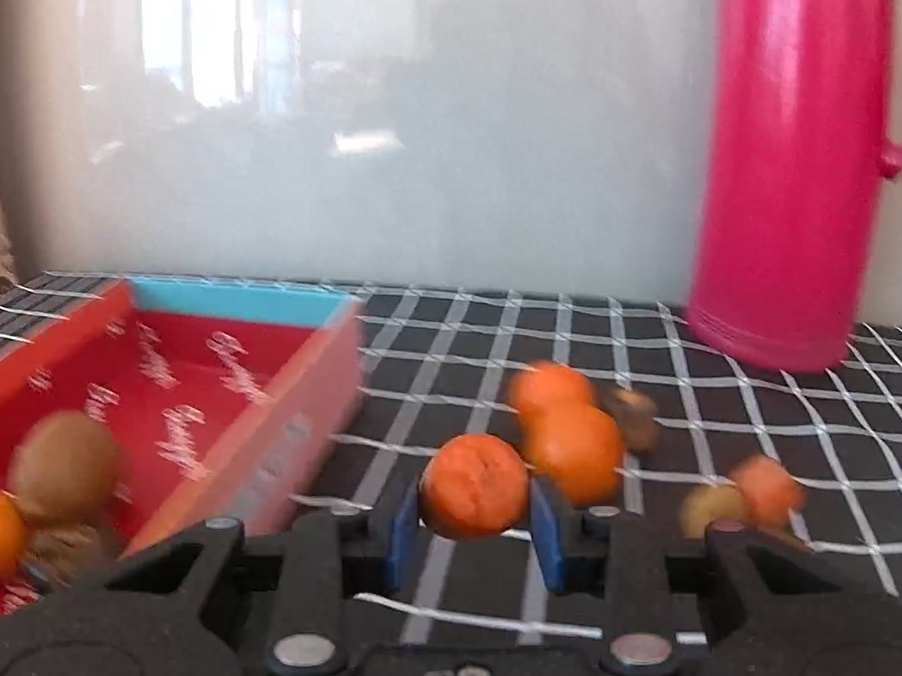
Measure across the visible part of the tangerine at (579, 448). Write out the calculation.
Actual size ≈ 4.5 cm
Opposite edges: (542, 413), (617, 485)
Apparent size = √((617 - 542)² + (485 - 413)²) = 104 px
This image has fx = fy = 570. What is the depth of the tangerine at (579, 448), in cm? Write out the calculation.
Distance from the camera = focal length · actual size / apparent size = 570 · 4.5 / 104 = 24.7 cm
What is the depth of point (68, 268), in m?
0.576
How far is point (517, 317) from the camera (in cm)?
41.8
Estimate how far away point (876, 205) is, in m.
0.307
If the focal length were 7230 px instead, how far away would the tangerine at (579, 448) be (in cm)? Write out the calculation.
Distance from the camera = focal length · actual size / apparent size = 7230 · 4.5 / 104 = 312.8 cm
